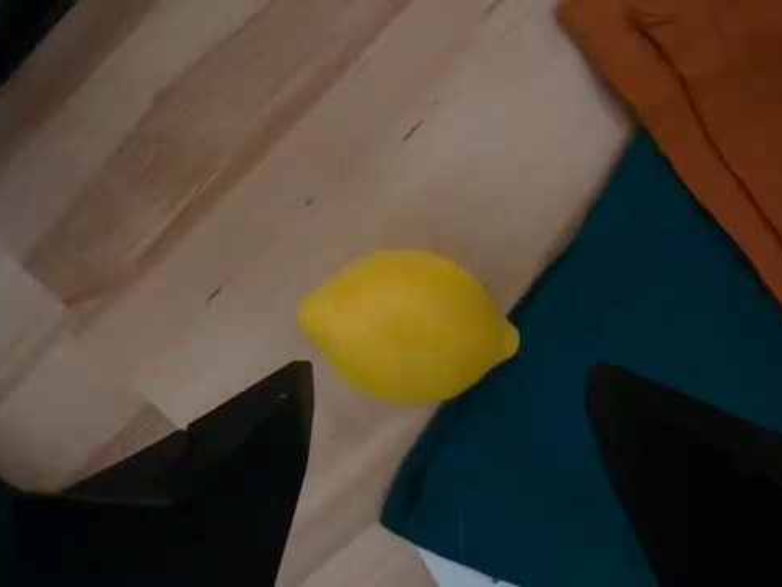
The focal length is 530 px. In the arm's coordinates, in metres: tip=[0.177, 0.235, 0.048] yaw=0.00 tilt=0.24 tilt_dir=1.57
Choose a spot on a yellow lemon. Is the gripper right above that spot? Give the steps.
Yellow lemon: pixel (409, 326)
Going straight down, the gripper lands at: (441, 354)
Offset right in the picture ≈ -0.009 m
Offset up in the picture ≈ 0.008 m
Picture right, in the arm's axes = (cos(yaw), sin(yaw)) = (cos(0.00), sin(0.00)) = (1.000, 0.000)
Picture up, in the arm's axes = (-sin(yaw), cos(yaw)) = (0.000, 1.000)
Move = offset right × picture right + offset up × picture up = -0.009 × (1.000, 0.000) + 0.008 × (0.000, 1.000) = (-0.009, 0.008) m
Target = tip + move = (0.177, 0.235) + (-0.009, 0.008) = (0.168, 0.243) m
Length of the move = √((-0.009)² + 0.008²) = 0.012 m
Lined up (within 0.02 m)? 0.012 < 0.02, so yes
